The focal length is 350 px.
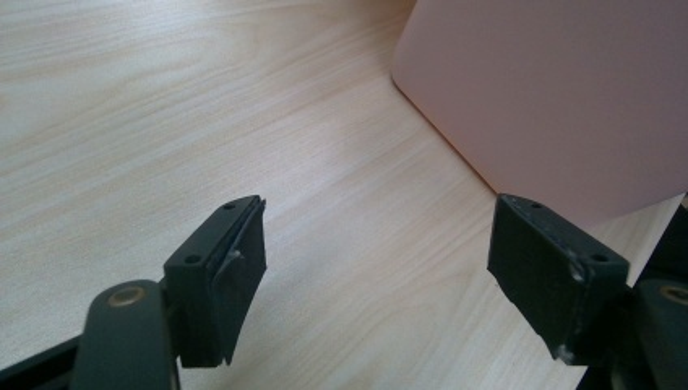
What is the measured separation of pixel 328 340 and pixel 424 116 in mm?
153

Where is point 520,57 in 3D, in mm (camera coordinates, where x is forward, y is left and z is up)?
(166, -83, 65)

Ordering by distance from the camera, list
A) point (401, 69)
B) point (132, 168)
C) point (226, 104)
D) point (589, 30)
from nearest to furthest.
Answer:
point (589, 30), point (132, 168), point (226, 104), point (401, 69)

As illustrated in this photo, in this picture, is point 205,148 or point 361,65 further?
point 361,65

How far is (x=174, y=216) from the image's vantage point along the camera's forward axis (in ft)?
0.526

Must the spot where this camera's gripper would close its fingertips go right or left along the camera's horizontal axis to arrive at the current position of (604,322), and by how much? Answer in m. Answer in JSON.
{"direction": "right", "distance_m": 0.041}

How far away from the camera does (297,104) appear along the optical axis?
0.683ft

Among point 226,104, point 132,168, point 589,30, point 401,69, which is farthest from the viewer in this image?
point 401,69

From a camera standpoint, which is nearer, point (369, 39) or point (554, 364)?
point (554, 364)

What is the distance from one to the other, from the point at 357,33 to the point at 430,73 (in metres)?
0.073

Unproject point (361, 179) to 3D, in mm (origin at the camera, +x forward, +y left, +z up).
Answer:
(199, -9, 9)

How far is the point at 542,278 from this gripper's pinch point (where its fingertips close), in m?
0.051

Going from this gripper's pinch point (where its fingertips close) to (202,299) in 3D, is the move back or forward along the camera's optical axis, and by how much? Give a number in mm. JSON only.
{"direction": "back", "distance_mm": 46}

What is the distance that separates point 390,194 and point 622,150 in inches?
4.27

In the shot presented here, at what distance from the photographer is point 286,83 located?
0.212m

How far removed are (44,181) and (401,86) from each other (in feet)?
0.647

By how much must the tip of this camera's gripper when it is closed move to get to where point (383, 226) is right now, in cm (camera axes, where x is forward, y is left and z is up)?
(7.7, -1.2, -0.9)

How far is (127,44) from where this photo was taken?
0.191 meters

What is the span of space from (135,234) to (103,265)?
1.7 centimetres

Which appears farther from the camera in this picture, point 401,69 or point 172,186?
point 401,69

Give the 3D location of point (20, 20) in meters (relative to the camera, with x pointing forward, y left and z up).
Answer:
(0.179, 0.165, 0.089)

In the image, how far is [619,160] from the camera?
0.156m

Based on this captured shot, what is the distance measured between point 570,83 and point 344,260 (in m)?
0.131

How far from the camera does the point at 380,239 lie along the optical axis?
18.7 cm

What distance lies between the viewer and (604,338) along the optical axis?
69mm

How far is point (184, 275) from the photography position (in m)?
0.066

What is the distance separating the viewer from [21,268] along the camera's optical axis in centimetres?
13.5
